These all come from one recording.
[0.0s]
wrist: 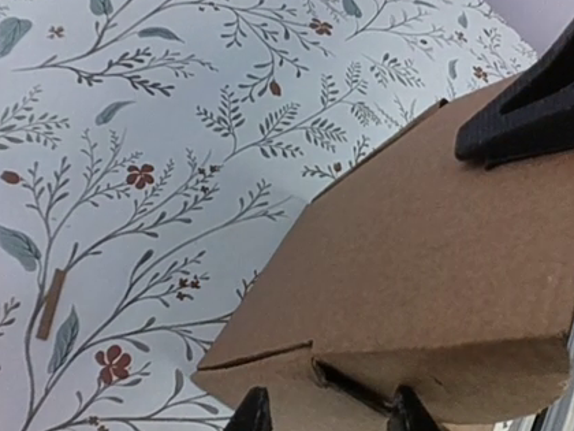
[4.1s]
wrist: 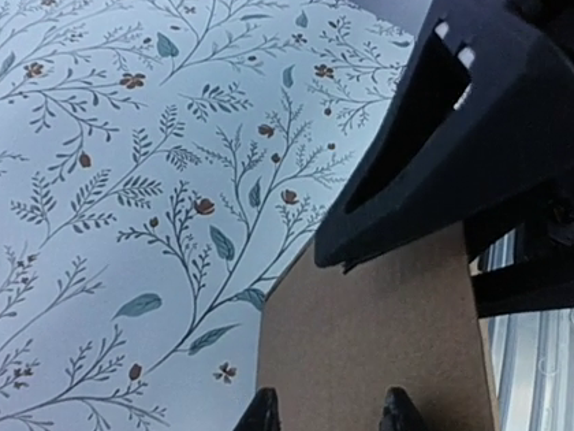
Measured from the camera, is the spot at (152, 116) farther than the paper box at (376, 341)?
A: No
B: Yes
B: Yes
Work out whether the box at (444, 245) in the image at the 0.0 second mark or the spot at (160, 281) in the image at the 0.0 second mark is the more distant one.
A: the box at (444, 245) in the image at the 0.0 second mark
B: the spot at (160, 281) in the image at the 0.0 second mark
B: the spot at (160, 281) in the image at the 0.0 second mark
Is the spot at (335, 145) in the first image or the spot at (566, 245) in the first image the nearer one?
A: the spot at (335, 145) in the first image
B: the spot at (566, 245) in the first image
B: the spot at (566, 245) in the first image
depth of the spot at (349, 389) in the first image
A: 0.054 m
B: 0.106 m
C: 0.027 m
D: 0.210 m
B: 0.106 m
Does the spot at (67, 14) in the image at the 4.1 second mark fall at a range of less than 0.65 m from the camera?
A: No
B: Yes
B: Yes
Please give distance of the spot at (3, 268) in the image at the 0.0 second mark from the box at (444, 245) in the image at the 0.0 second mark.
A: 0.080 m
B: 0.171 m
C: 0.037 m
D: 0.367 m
B: 0.171 m
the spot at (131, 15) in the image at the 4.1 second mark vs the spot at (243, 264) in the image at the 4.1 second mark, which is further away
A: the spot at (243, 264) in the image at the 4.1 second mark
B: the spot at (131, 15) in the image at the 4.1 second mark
B: the spot at (131, 15) in the image at the 4.1 second mark
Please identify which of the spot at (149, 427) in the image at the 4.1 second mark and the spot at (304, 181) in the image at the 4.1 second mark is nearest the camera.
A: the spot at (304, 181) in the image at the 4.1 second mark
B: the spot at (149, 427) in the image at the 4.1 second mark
B: the spot at (149, 427) in the image at the 4.1 second mark
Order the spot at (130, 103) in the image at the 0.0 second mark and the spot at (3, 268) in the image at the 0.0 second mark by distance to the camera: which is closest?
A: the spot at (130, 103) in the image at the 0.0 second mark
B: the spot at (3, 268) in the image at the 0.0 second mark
B: the spot at (3, 268) in the image at the 0.0 second mark
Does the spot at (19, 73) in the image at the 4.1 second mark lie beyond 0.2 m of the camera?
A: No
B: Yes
B: Yes
